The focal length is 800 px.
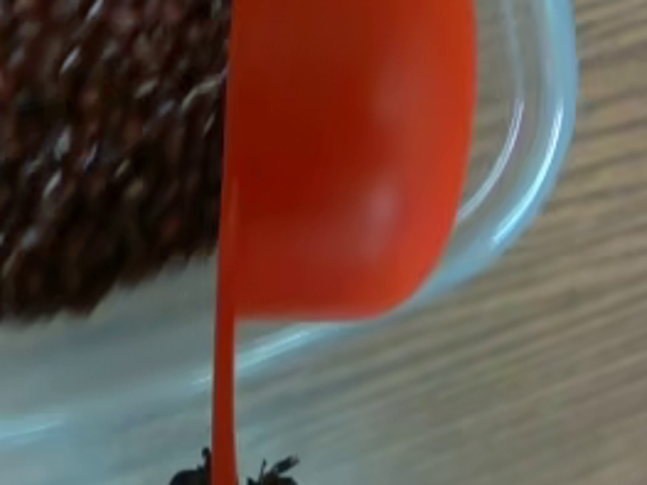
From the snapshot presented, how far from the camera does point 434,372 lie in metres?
0.261

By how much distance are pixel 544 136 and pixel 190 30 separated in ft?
0.399

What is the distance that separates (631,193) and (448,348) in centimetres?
7.6

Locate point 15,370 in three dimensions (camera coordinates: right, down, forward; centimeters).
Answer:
(-8.8, 3.6, 22.1)

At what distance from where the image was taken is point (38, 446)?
0.230 meters

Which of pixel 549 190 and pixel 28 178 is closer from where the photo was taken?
pixel 28 178

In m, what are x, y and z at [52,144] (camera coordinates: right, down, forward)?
(-0.058, -0.021, 0.164)

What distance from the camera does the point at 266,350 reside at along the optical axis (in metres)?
0.241

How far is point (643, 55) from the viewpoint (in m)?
0.248

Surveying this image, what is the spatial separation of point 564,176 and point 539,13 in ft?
0.166

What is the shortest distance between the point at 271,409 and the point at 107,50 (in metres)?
0.128

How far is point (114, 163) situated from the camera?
0.563ft

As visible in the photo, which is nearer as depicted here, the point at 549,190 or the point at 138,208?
the point at 138,208

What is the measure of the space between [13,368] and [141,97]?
96 mm

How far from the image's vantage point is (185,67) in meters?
0.174

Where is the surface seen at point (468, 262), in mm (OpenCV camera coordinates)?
(44, 6, 251)

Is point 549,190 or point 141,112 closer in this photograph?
point 141,112

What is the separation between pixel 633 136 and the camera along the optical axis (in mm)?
255

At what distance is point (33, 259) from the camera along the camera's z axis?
166 millimetres

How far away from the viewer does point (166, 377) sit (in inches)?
9.25

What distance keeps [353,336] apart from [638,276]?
99 millimetres
